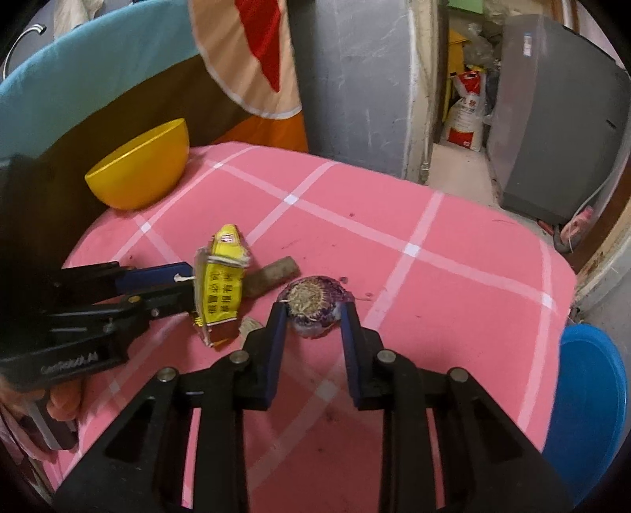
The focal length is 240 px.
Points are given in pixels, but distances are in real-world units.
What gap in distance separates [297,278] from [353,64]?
516mm

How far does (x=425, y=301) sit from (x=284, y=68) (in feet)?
1.425

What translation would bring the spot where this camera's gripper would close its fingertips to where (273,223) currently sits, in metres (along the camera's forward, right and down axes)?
(0.055, -0.030, -0.057)

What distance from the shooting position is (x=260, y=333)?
9.3 centimetres

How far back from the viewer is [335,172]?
21.5cm

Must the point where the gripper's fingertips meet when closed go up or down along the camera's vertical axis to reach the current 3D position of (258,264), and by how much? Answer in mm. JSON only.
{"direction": "up", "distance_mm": 27}

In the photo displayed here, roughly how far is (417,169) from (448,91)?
898 mm

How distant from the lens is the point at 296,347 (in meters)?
0.124

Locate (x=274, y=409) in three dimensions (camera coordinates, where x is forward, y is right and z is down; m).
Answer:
(0.102, -0.019, 0.080)

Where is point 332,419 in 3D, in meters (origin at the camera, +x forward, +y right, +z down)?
(0.095, 0.010, 0.081)

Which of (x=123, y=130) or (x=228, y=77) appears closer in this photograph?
(x=123, y=130)

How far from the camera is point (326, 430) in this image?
0.302 feet

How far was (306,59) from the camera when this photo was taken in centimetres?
45.0

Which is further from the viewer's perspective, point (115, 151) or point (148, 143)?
point (115, 151)

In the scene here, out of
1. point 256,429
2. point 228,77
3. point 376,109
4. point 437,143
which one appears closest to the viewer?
point 256,429

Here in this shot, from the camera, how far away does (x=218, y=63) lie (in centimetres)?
26.2

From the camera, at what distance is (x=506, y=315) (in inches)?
4.03

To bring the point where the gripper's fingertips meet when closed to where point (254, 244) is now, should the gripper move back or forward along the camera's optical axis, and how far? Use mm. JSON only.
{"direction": "forward", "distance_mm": 45}

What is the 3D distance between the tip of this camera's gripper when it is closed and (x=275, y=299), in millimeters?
29

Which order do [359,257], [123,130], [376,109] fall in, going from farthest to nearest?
1. [376,109]
2. [123,130]
3. [359,257]

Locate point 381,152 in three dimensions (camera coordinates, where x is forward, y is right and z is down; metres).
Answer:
(0.569, 0.181, -0.254)

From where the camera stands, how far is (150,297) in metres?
0.109

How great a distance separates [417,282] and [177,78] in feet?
1.212

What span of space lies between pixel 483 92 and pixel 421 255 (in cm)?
138.9

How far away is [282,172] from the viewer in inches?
8.69

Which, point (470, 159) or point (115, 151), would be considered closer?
point (115, 151)

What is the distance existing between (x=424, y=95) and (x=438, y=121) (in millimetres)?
899
